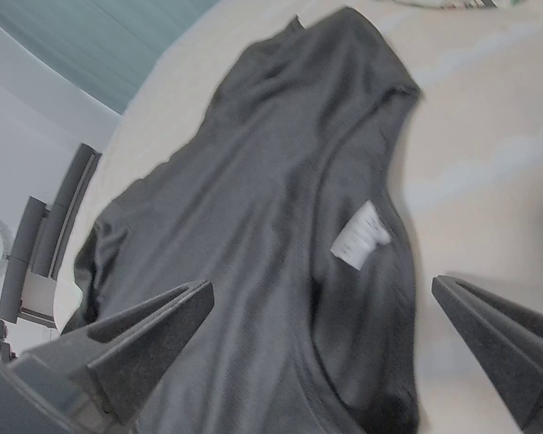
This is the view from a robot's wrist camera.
which farther pixel <231, 215> vs pixel <390, 267>:
pixel <231, 215>
pixel <219, 94> observed depth:
271 mm
pixel <402, 73> z-depth:
122 mm
depth margin pixel <320, 134> over pixel <499, 277>:
81 mm
pixel <217, 326> camera distance:
171 mm
